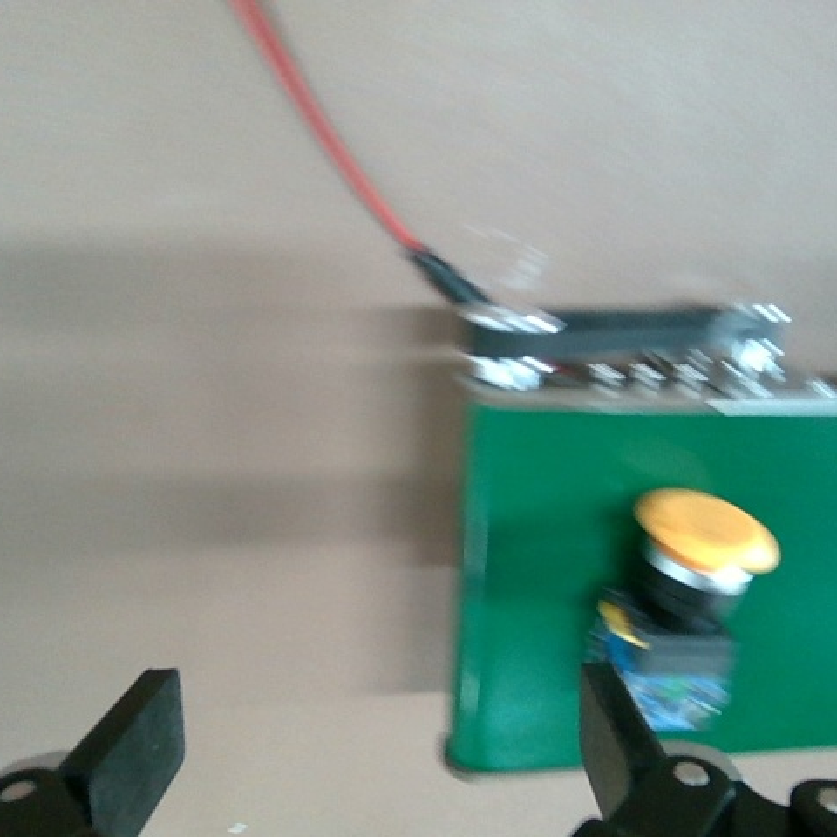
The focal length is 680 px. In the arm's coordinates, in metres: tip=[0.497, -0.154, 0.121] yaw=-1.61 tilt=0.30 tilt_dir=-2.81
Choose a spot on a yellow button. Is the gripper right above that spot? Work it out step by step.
Yellow button: at (703, 532)
Spot straight below the gripper: (366, 463)
Offset right in the image ≈ 0.106 m
Offset up in the image ≈ 0.004 m
Image right, in the arm's axes = (cos(yaw), sin(yaw)) = (cos(-1.61), sin(-1.61)) = (-0.039, -0.999)
Image up, in the arm's axes = (-sin(yaw), cos(yaw)) = (0.999, -0.039)
Move = offset right × image right + offset up × image up = 0.106 × (-0.039, -0.999) + 0.004 × (0.999, -0.039) = (0.000, -0.106) m
New position = tip + move = (0.497, -0.154) + (0.000, -0.106) = (0.497, -0.260) m
Distance to move = √(0.000² + (-0.106)²) = 0.106 m
Lined up (within 0.02 m)? 0.106 ≥ 0.02, so no
